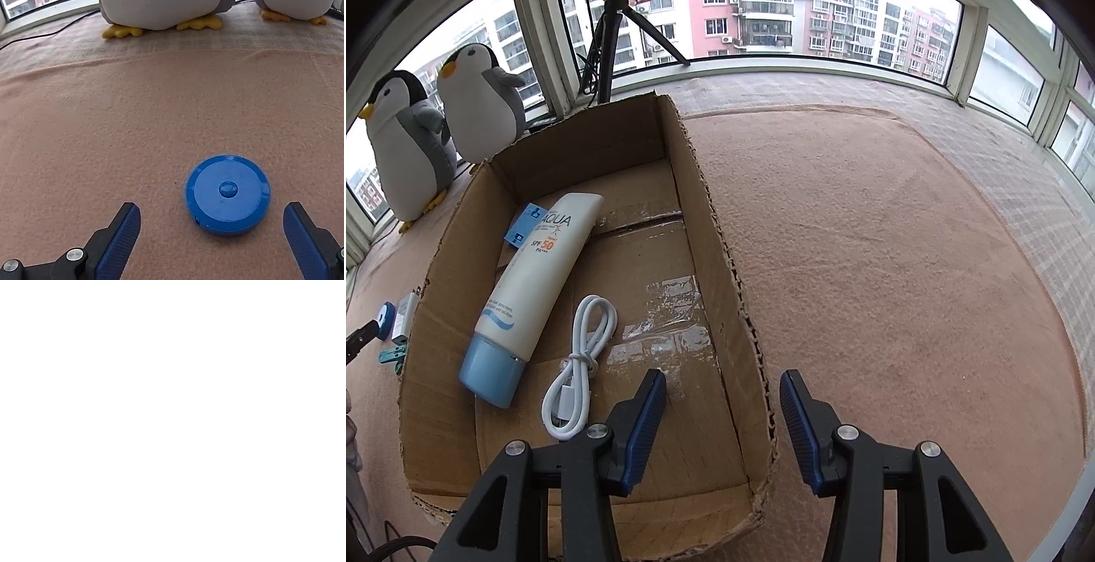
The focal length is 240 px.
From the peach fleece blanket at (60, 136) to the round blue case at (228, 190) it is 5.7 inches.
From point (211, 148) to point (214, 219) it is 2.2 inches.
From point (91, 19) to point (61, 174) it is 11.3 inches.
From point (278, 241) to point (183, 70) it is 6.6 inches.
The depth gap between the peach fleece blanket at (60, 136) and the farther point (91, 19) is 6.1 inches.
